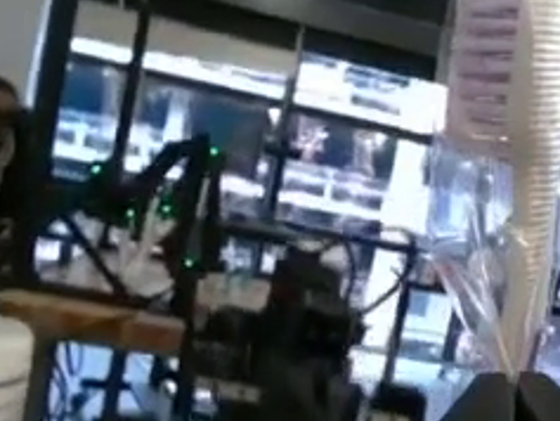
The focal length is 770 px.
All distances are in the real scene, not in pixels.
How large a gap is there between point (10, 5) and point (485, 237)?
156.85 inches

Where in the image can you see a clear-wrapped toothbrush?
(516,102)

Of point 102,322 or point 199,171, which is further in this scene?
point 199,171

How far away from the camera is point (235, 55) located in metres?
4.591

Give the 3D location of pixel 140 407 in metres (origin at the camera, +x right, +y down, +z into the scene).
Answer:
(-0.528, 0.772, 3.119)

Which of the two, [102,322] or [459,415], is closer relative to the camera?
[459,415]

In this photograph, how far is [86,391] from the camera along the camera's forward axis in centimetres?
312.8

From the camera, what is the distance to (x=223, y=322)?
0.580 meters

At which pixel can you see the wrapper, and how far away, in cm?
(511, 348), 10.5 cm

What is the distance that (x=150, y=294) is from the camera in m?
1.848

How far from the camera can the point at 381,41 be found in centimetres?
459.8

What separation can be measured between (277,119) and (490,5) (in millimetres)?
4520

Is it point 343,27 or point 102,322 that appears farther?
point 343,27

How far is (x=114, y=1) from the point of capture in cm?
409.8

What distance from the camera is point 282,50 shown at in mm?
4599

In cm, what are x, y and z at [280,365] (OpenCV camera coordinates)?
(0.1, 11.6, 58.3)

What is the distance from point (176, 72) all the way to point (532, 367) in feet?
14.998

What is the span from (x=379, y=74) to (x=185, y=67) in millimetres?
1094

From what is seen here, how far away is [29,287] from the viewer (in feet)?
5.953
